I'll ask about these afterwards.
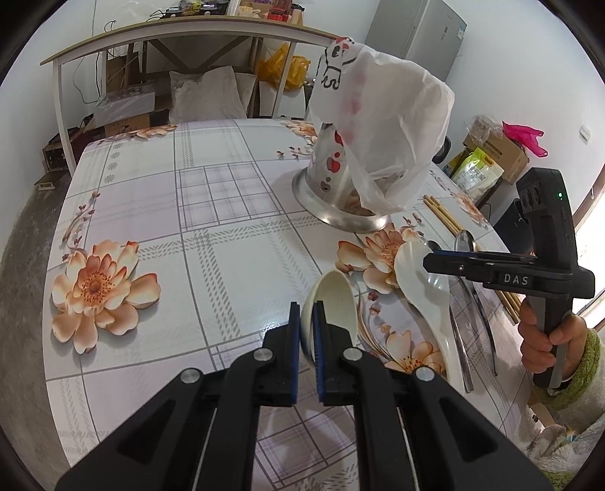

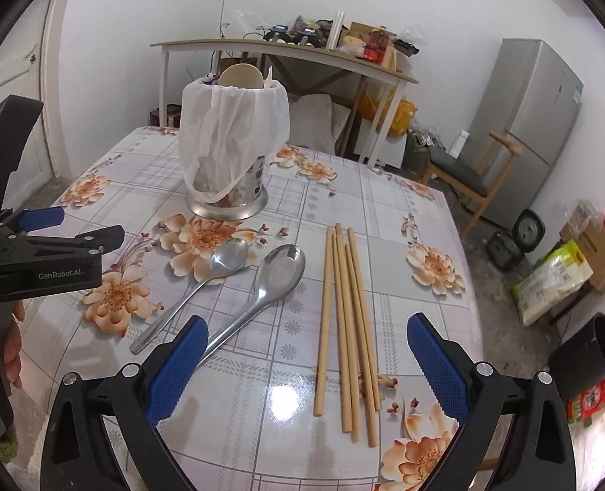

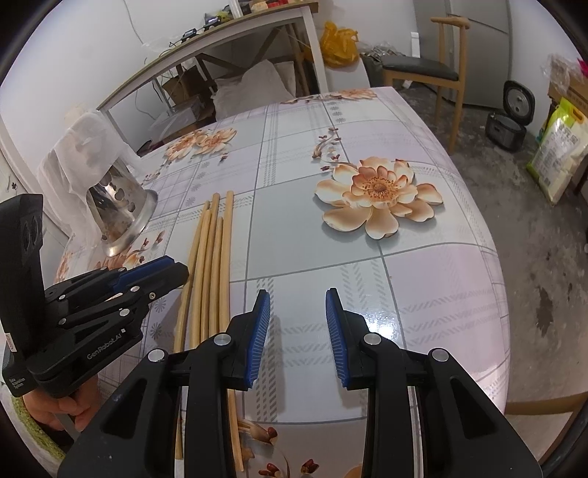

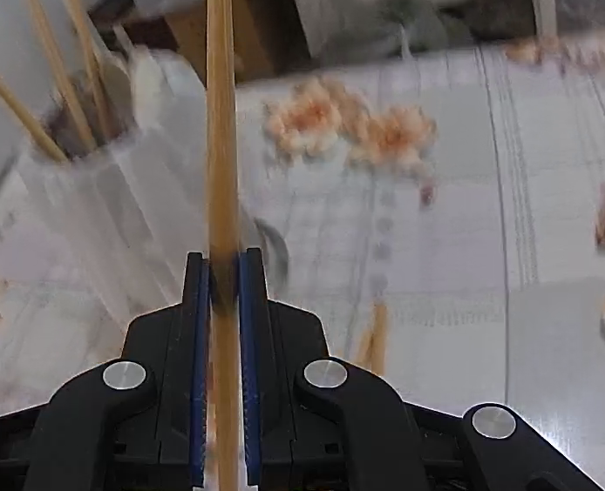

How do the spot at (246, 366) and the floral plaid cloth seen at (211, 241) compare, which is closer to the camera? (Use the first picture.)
the spot at (246, 366)
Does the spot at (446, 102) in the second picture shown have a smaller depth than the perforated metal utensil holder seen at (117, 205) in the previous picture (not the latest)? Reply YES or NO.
NO
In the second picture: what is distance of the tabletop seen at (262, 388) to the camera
around 17.4 cm
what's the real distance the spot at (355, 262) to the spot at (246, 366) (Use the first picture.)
around 15.0 cm
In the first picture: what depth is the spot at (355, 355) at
around 7.7 cm
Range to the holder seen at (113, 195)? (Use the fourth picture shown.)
around 25.1 cm
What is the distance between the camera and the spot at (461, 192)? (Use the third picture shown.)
around 18.1 cm
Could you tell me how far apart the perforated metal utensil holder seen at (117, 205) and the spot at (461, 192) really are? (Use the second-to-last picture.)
around 38.3 cm
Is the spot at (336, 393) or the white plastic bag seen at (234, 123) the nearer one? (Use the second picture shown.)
the spot at (336, 393)
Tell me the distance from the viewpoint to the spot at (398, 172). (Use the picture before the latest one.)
around 18.9 cm
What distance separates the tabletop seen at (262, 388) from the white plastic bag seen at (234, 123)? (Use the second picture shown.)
around 24.5 cm
